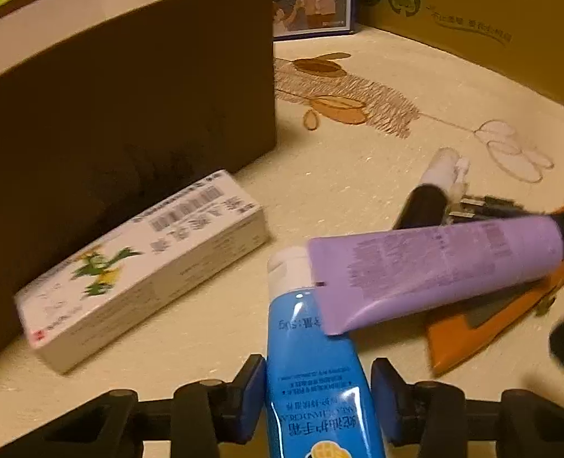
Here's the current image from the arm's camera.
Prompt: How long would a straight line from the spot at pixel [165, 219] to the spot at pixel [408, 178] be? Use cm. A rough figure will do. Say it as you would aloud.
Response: fifteen centimetres

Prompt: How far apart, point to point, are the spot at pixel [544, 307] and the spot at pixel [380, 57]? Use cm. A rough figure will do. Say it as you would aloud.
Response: twenty-nine centimetres

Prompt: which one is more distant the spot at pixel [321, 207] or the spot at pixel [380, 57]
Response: the spot at pixel [380, 57]

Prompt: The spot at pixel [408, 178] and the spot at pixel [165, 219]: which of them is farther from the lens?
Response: the spot at pixel [408, 178]

